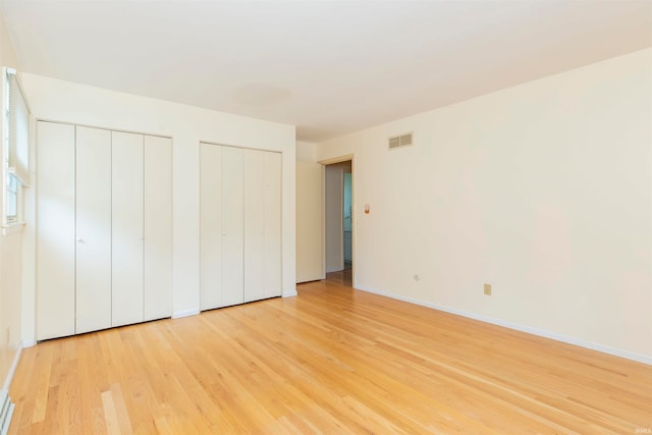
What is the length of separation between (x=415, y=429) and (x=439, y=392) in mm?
459

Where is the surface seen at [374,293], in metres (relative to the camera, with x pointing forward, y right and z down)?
(4.86, 0.74, 1.17)

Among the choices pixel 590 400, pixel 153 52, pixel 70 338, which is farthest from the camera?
pixel 70 338

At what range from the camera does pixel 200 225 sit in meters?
4.00

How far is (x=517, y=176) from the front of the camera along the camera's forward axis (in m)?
3.35

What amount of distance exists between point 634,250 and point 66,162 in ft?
17.3

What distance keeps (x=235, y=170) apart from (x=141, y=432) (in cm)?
313

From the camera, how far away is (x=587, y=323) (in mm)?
2887

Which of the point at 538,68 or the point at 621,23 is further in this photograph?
the point at 538,68

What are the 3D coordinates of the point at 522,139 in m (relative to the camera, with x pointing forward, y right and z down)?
(3.29, 2.04, -0.81)

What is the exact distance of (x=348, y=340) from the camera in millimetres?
3045

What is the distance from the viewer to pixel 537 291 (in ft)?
10.5

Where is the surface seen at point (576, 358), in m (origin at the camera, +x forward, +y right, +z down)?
(2.67, 2.11, 1.18)

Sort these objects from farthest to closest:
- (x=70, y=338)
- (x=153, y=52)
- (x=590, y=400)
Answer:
(x=70, y=338) → (x=153, y=52) → (x=590, y=400)

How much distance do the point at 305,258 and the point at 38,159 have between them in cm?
374

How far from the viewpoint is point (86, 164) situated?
3260 mm

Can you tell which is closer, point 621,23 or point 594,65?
point 621,23

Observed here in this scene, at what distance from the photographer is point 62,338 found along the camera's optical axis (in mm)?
3150

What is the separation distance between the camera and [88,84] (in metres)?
3.20

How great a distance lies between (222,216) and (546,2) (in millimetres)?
3778

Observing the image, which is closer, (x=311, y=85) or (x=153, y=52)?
(x=153, y=52)

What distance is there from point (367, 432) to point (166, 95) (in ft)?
12.1

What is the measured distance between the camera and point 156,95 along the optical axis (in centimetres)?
352
